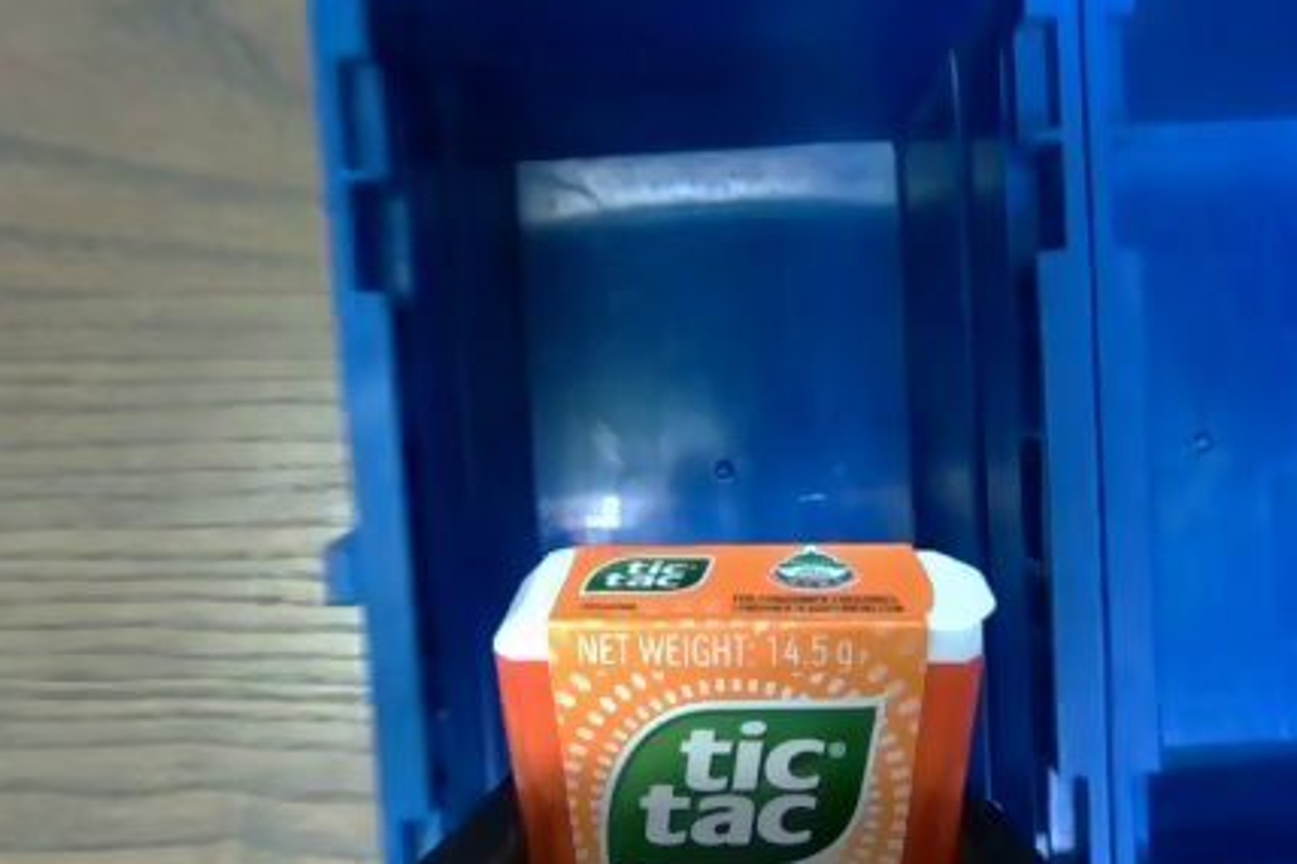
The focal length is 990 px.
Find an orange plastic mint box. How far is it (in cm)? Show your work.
Location: (737, 680)
Edges: (516, 782), (962, 782)
Apparent size = 962 - 516 = 446 px
Actual size: about 3.5 cm
Depth = focal length * actual size / apparent size = 990 * 3.5 / 446 = 7.8 cm
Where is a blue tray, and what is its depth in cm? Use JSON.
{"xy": [1089, 259], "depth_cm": 12.5}
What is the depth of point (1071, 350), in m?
0.126
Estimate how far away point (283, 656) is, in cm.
21.5
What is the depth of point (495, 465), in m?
0.174
